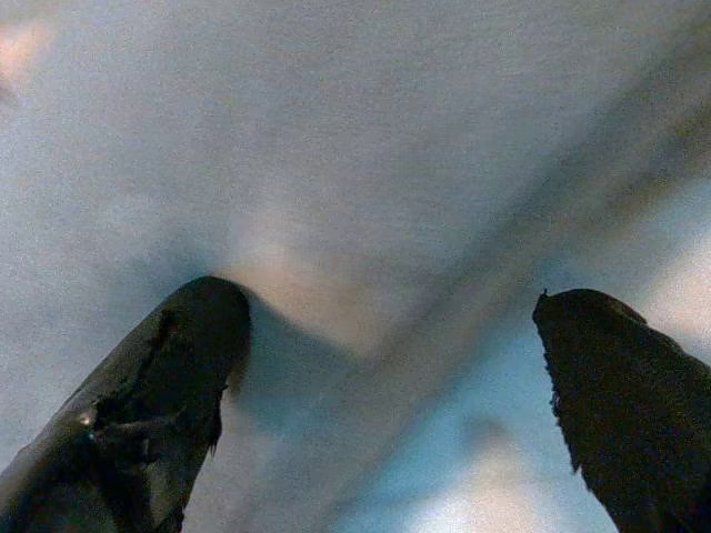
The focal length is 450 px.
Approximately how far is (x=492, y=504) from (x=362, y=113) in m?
0.141

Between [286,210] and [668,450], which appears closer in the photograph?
[668,450]

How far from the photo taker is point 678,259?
0.456ft

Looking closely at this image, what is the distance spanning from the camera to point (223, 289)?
0.297ft

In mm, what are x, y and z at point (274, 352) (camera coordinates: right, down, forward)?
(-18, 21, 106)

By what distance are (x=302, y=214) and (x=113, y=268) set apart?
4.2 centimetres

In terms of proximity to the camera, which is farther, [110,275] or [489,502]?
[489,502]

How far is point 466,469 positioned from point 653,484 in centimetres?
10.5

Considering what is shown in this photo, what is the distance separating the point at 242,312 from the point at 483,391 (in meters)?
0.098

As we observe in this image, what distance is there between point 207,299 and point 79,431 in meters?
0.032

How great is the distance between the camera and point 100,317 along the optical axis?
3.71 inches

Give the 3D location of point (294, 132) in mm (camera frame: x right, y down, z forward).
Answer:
(-11, -25, 87)

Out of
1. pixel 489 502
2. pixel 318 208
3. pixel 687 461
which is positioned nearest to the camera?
pixel 687 461

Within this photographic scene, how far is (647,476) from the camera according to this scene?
2.68 inches

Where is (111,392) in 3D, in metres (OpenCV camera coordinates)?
(-0.032, 0.017, 0.061)

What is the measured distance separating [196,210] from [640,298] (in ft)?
0.430

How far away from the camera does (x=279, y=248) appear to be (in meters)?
0.096

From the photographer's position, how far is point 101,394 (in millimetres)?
61

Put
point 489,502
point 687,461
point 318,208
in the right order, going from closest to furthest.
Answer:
point 687,461
point 318,208
point 489,502

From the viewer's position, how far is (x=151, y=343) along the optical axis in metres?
0.070

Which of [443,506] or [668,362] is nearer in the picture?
[668,362]

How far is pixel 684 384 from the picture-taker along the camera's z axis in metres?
0.066

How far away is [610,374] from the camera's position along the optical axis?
7.9 cm
